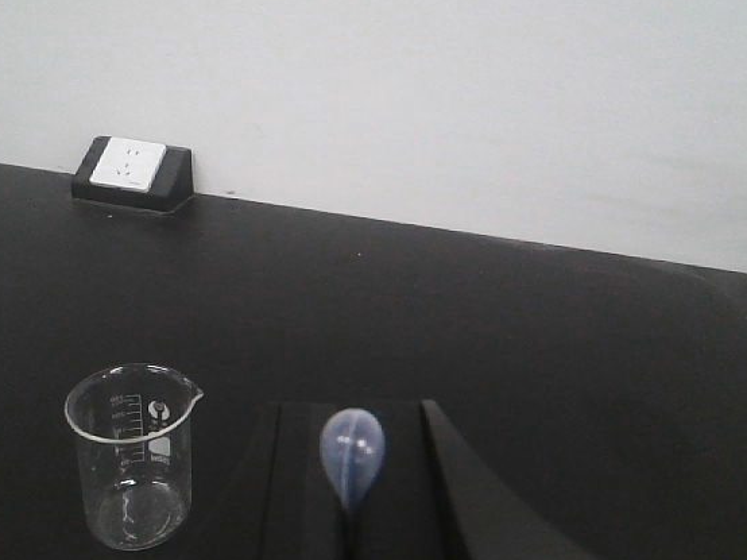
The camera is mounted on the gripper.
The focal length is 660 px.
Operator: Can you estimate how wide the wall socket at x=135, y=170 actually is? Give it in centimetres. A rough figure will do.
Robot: 9 cm
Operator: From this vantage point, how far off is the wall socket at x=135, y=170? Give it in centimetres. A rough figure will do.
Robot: 94 cm
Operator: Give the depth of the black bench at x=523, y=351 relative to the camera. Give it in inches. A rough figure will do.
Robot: 27 in
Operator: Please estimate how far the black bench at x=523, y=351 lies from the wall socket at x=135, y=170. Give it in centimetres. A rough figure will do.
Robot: 59 cm
